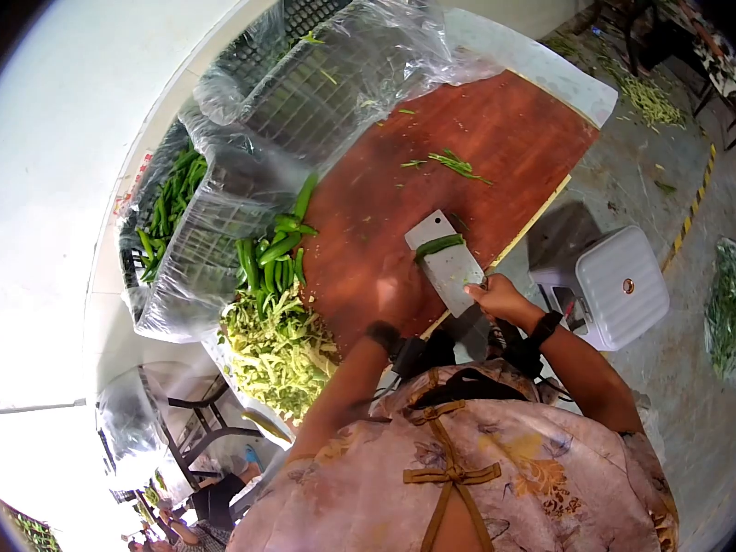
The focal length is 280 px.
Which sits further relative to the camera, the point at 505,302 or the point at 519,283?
the point at 519,283

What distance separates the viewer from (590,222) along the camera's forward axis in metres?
1.035

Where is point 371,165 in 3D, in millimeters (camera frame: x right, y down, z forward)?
(6, -242, 585)

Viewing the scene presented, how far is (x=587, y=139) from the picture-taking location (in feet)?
1.306

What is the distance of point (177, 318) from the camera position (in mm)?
516

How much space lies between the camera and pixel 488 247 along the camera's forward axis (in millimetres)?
493

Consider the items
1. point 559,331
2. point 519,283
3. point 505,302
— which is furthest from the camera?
point 519,283

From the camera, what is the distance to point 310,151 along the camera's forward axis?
0.543m

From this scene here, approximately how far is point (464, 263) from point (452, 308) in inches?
3.21

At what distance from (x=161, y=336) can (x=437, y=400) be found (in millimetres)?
589

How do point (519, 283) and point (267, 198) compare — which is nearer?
point (267, 198)

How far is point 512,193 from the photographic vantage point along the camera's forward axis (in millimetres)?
482

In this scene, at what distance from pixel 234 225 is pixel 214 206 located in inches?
3.38

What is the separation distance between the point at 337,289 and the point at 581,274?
0.649 meters

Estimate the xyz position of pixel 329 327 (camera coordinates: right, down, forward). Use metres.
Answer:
(-0.083, 0.109, 0.591)

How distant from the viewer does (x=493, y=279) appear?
1.420 ft

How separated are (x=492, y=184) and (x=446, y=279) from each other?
0.708 feet

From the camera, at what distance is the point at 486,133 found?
0.506m

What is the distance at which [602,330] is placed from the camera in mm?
571

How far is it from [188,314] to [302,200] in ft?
1.283

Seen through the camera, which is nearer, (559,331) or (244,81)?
(559,331)

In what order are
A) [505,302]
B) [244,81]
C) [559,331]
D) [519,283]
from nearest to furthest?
[559,331]
[505,302]
[244,81]
[519,283]

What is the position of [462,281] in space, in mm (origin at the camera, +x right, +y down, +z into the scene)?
(165, 9, 476)
